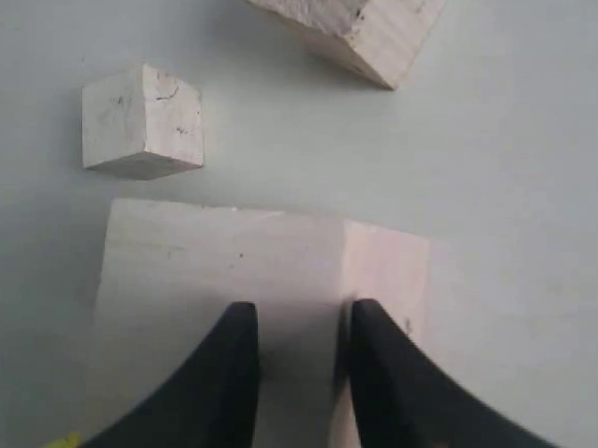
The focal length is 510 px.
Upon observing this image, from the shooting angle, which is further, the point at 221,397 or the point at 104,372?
the point at 104,372

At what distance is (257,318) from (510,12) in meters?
0.146

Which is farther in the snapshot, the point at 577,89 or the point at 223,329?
the point at 577,89

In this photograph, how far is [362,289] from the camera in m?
0.129

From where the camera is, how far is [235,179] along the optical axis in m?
0.233

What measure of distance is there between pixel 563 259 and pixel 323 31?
109 millimetres

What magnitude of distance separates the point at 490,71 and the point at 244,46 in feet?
0.375

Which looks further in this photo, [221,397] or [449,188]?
[449,188]

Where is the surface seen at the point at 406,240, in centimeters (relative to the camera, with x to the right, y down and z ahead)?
(3.5, 0.5, 16.5)

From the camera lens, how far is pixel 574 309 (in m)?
0.166

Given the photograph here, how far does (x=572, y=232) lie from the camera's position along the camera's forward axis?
16.8 cm

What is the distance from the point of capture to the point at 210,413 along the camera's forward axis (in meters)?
0.074

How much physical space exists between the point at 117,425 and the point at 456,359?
0.139 metres

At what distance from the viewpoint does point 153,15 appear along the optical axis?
0.885 ft

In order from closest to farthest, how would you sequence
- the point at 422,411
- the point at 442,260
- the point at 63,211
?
the point at 422,411, the point at 442,260, the point at 63,211

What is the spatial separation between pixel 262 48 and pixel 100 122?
81 mm

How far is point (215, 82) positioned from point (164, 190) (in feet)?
0.194

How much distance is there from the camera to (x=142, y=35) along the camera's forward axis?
27.3 cm

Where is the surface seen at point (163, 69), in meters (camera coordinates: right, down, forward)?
(-0.071, -0.081, 0.262)

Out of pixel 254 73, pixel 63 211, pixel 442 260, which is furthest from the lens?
pixel 63 211

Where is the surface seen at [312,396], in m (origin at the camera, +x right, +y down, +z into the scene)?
(0.003, 0.039, 0.117)

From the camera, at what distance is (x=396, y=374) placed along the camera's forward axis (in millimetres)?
84

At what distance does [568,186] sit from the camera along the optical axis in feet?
0.556
